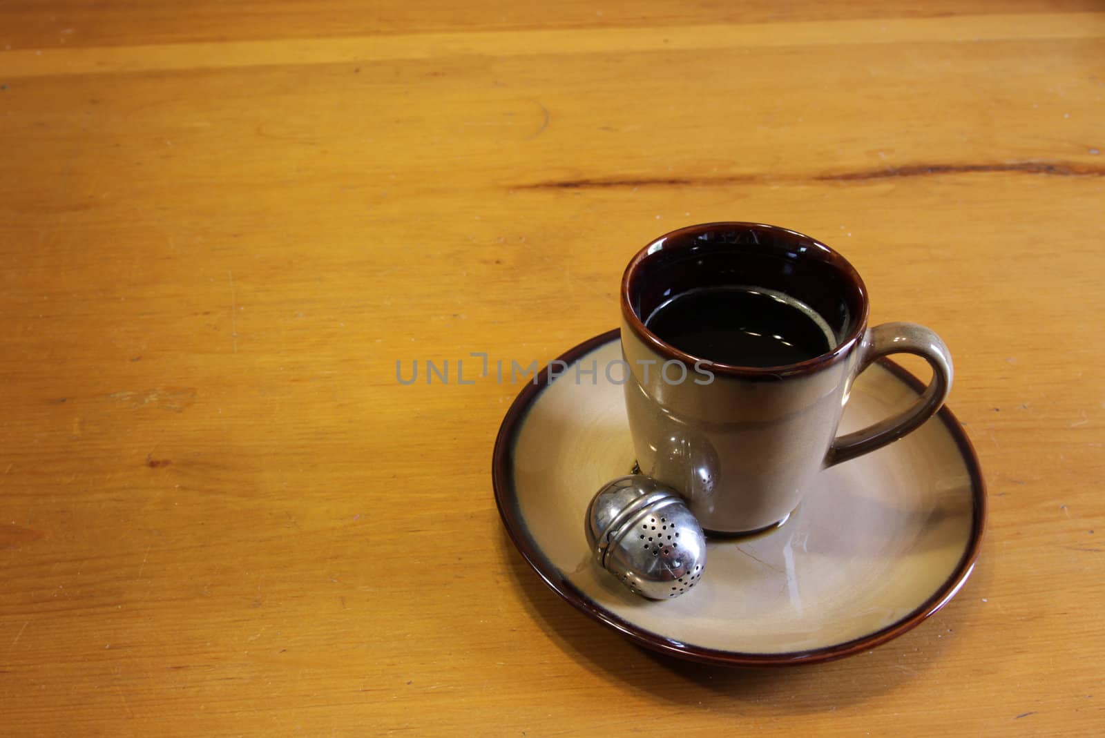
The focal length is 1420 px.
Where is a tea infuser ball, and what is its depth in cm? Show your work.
Pixel: (646, 537)
Edge pixels: (602, 487), (690, 587)
Size in the image = sqrt((690 - 602)^2 + (587 - 487)^2) = 133 px
Real size: about 4.3 cm
Depth = focal length * real size / size in the image = 1420 * 4.3 / 133 = 45.9 cm
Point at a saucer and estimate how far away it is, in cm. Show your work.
Pixel: (775, 574)
Edge pixels: (496, 491), (974, 558)
Size in the image = sqrt((974 - 496)^2 + (558 - 491)^2) = 483 px
Real size: about 16.3 cm
Depth = focal length * real size / size in the image = 1420 * 16.3 / 483 = 47.9 cm
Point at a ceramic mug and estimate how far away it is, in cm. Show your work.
Pixel: (756, 408)
Edge pixels: (723, 530), (786, 229)
Size in the image = sqrt((786 - 723)^2 + (530 - 229)^2) = 308 px
Real size: about 10.1 cm
Depth = focal length * real size / size in the image = 1420 * 10.1 / 308 = 46.6 cm
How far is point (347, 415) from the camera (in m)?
0.563
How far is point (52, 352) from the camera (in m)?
0.595
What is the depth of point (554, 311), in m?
0.611
